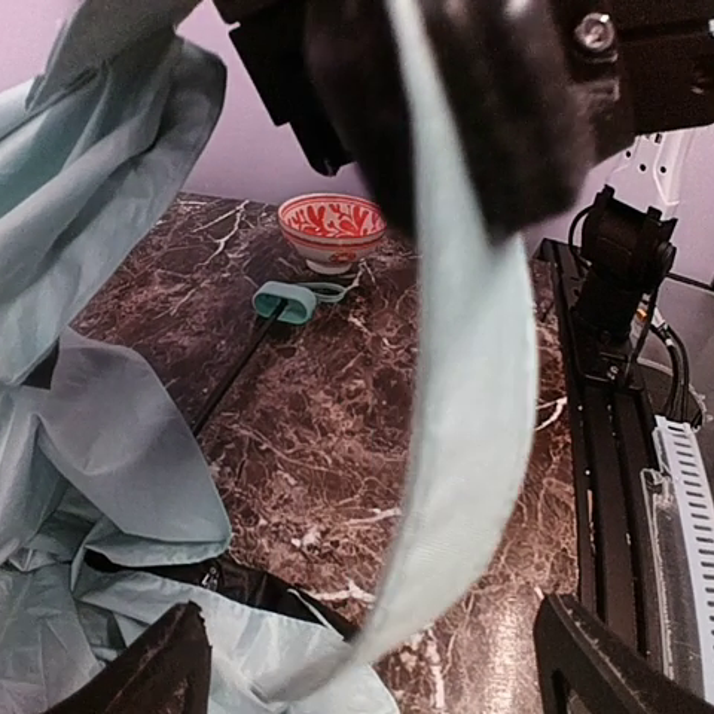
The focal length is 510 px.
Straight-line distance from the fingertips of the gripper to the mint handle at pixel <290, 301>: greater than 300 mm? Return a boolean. true
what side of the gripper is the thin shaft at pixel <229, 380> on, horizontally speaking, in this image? left
